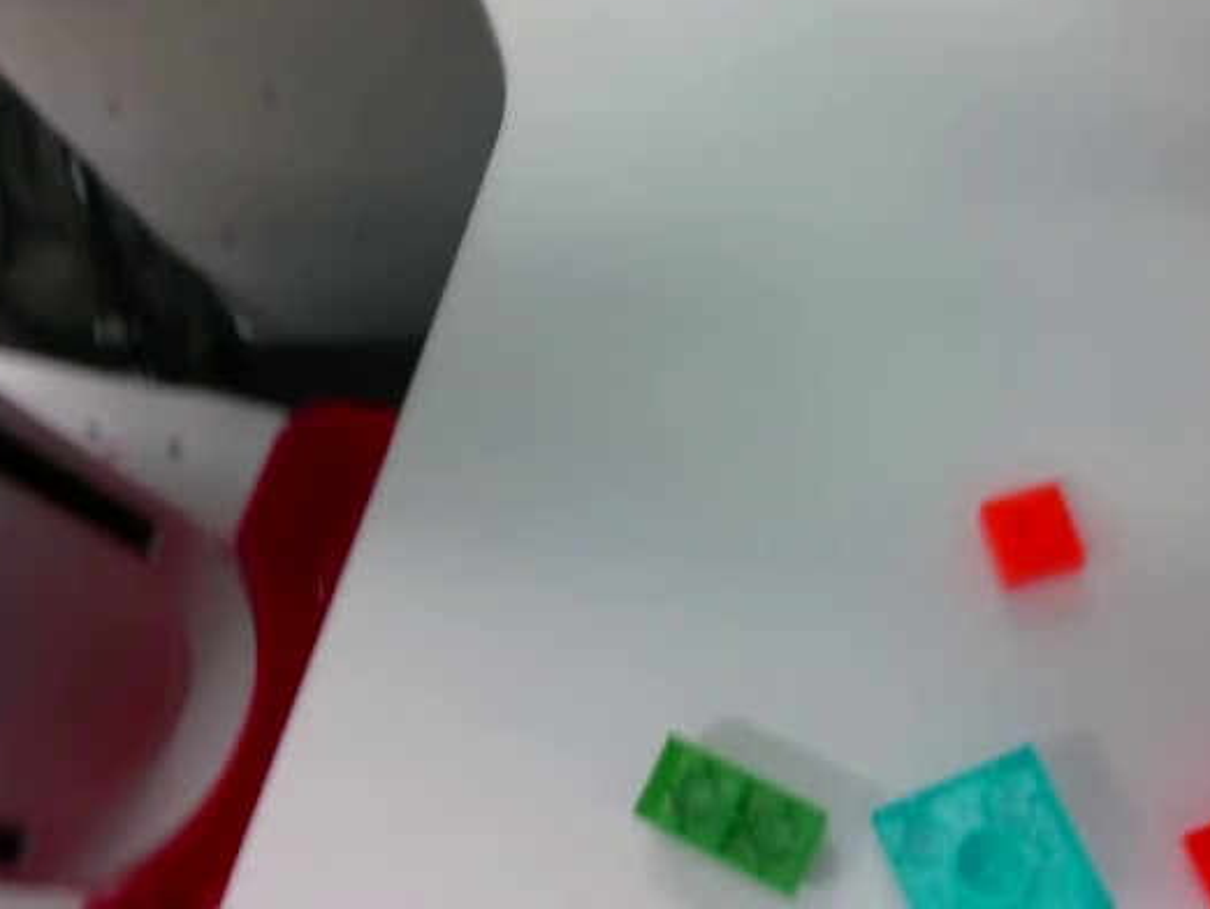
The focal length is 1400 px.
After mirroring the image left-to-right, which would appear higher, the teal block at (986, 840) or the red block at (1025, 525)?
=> the red block
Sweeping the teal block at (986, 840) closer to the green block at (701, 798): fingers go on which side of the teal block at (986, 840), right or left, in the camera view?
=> right
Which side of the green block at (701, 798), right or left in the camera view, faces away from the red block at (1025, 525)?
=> left
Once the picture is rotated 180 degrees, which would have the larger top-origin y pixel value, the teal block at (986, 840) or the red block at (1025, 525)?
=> the red block
